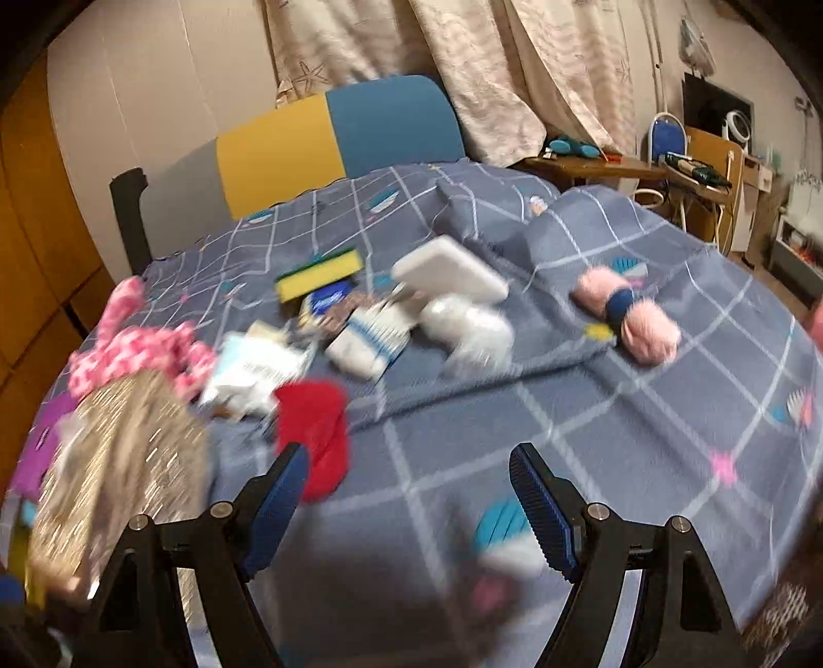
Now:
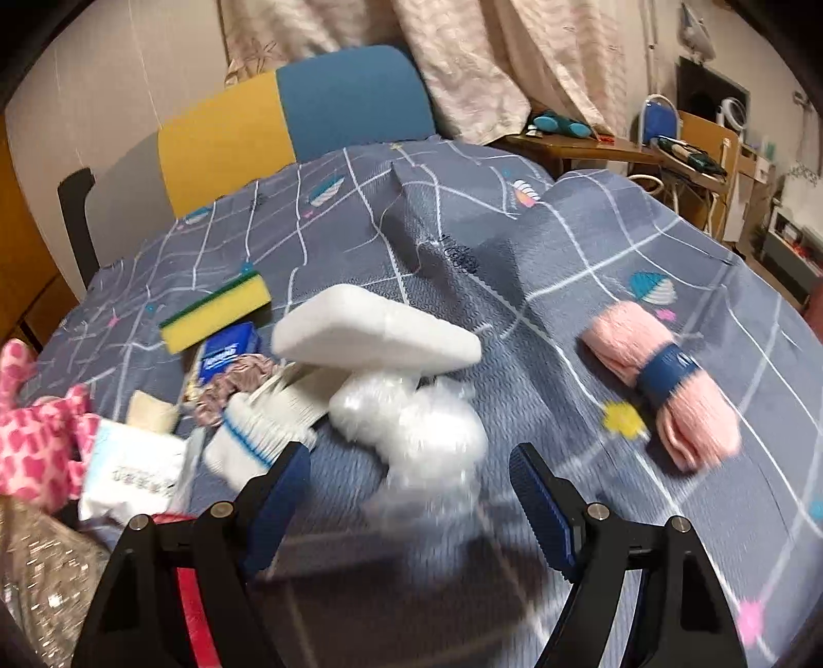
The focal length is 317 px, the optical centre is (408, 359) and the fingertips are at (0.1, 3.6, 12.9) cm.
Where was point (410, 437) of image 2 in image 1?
[472, 324]
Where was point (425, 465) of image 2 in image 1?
[481, 338]
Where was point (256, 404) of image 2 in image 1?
[373, 314]
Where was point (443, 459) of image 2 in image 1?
[491, 335]
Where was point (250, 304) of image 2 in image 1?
[346, 270]
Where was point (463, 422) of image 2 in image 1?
[501, 321]
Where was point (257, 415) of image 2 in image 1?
[375, 318]
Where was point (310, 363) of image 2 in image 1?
[413, 287]
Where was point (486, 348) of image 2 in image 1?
[511, 293]
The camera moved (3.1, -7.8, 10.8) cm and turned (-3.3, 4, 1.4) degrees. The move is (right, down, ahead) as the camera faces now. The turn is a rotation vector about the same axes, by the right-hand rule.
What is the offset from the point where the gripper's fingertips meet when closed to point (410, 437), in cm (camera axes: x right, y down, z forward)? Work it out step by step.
Same point in image 1: (472, 324)
Lens distortion: small
With the camera's turn undone = (472, 324) rotated by (3.3, -4, -1.4) degrees = (449, 305)
Disparity in y = 305 − 437 = -132 px
Pixels from centre = 305 − 359 = -54 px
Depth = (focal length × move down − pixels from centre × move ahead) / disparity = (317 × (-7.8) − (-54) × 10.8) / (-132) = (-2472.6 − (-583.2)) / (-132) = -1889.4 / (-132) = 14.3 cm
Right of the camera = (x − centre x) × depth / focal length = (410 − 408) × 14.3 / 317 = 0.1 cm
Down from the camera = (y − centre y) × depth / focal length = (437 − 359) × 14.3 / 317 = 3.5 cm
Offset = (right, down, depth) − fingertips = (0.1, 3.5, 14.3) − (0.1, 3.6, 12.9) = (0.0, -0.1, 1.4) cm
Between the fingers? maybe
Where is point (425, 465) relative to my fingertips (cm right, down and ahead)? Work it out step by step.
Same point in image 1: (481, 338)
Lens distortion: small
With the camera's turn undone = (481, 338) rotated by (3.3, -4, -1.4) degrees = (458, 318)
Disparity in y = 318 − 465 = -147 px
Pixels from centre = 318 − 359 = -41 px
Depth = (focal length × move down − pixels from centre × move ahead) / disparity = (317 × (-7.8) − (-41) × 10.8) / (-147) = (-2472.6 − (-442.8)) / (-147) = -2029.8 / (-147) = 13.8 cm
Right of the camera ≈ 0.8 cm
Down from the camera ≈ 4.8 cm
Offset = (right, down, depth) − fingertips = (0.8, 4.8, 13.8) − (0.1, 3.6, 12.9) = (0.7, 1.2, 0.9) cm
Between the fingers? maybe
